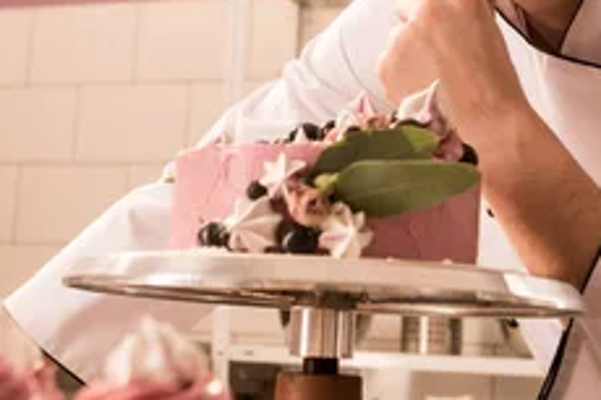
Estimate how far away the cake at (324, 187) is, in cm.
98.7
